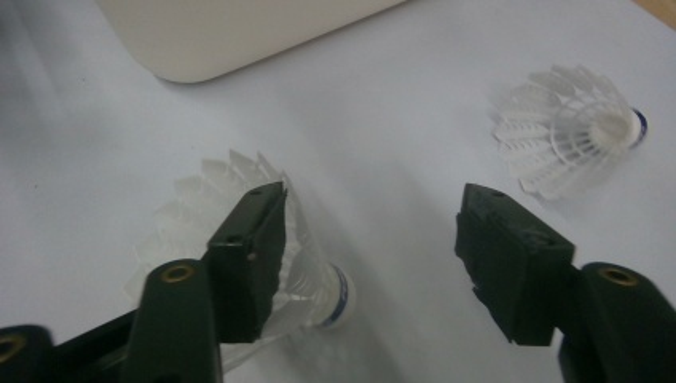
Which sits closer to the camera, the point at 243,214 or the point at 252,16, in this frame? Reply in plain English. In the depth comparison of the point at 243,214 and the point at 252,16, the closer one is the point at 243,214.
What's the as-the-crow-flies distance from the point at 42,107 to the point at 447,232? Reply in plain English. The Euclidean distance from the point at 42,107 to the point at 447,232 measures 225 millimeters.
What's the distance to the point at 534,18 from the camera position? Reply in plain English. The camera sees the point at 534,18 at a depth of 254 millimeters.
What depth does the camera see the point at 447,232 at? Reply in plain English. Seen from the camera, the point at 447,232 lies at a depth of 175 millimeters.
What's the depth of the point at 613,187 in this frame? Reply in plain English. The point at 613,187 is at a depth of 196 millimeters.
What depth would a depth sensor at the camera report for the point at 351,339? Reply in plain English. In this image, the depth of the point at 351,339 is roughly 150 millimeters.
